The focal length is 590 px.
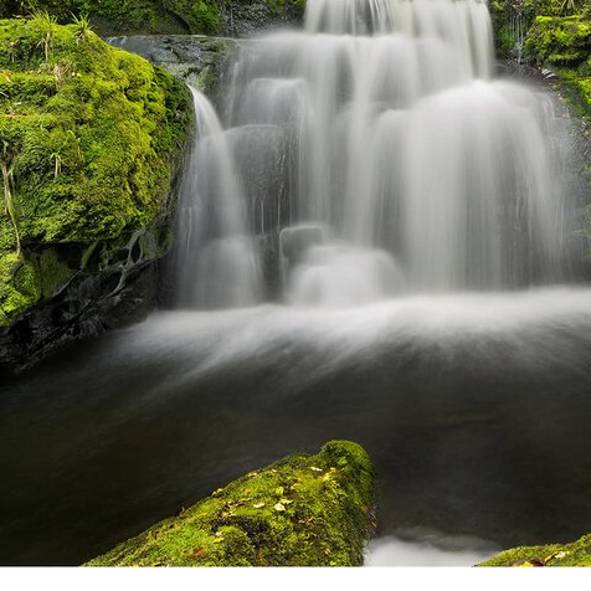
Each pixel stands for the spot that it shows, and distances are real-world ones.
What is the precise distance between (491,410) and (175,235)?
301 cm

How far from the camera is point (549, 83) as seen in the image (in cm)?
585

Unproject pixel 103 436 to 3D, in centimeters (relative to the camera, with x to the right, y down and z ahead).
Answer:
(-102, 72, 366)

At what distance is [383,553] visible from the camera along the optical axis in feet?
8.55

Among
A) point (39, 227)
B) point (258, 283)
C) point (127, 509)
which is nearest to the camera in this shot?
point (127, 509)

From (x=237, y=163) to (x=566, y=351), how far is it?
3164 millimetres

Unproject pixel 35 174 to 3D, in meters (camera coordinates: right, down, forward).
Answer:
(-1.54, -0.74, 3.70)

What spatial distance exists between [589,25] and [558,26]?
13.6 inches

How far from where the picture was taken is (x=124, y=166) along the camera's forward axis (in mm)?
3974

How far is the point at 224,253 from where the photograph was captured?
536 centimetres

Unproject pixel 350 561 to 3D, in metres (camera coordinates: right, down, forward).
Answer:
(0.22, 0.95, 2.44)

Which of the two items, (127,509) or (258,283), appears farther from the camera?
(258,283)

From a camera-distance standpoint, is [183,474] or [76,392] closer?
[183,474]

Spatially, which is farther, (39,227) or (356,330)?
(356,330)

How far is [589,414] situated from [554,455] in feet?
1.72

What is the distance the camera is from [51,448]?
11.7ft

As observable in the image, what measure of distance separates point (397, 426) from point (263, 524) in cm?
130

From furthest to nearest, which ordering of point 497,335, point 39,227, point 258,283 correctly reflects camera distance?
point 258,283
point 497,335
point 39,227

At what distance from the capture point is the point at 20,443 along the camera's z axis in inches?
142

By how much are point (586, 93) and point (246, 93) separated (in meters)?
3.45

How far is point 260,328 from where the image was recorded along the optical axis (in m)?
4.99

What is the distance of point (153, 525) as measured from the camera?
2.91m

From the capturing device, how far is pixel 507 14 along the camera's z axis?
6.42 m
